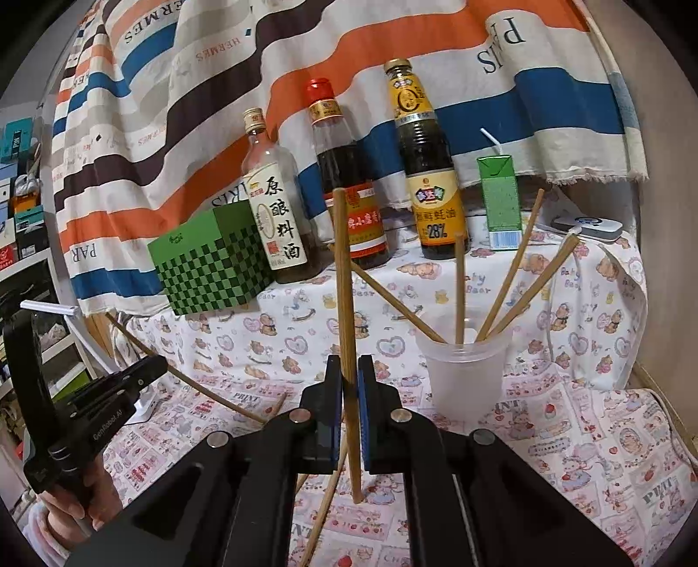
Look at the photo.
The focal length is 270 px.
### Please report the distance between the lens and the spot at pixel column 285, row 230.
334 millimeters

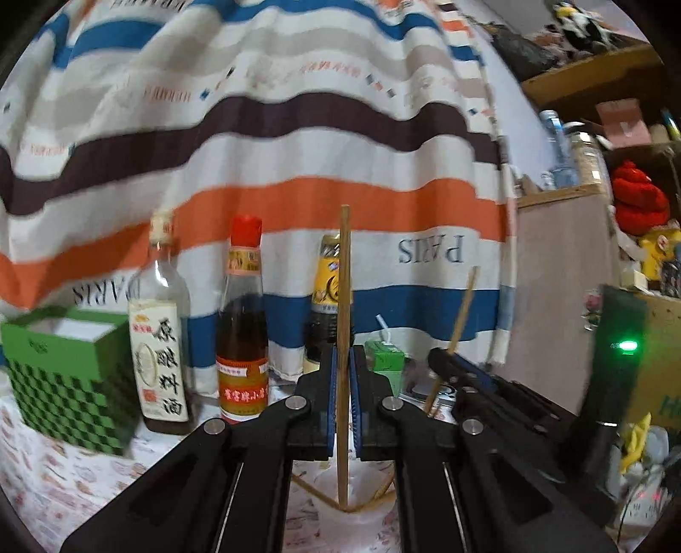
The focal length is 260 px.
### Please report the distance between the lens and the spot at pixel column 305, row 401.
79 millimeters

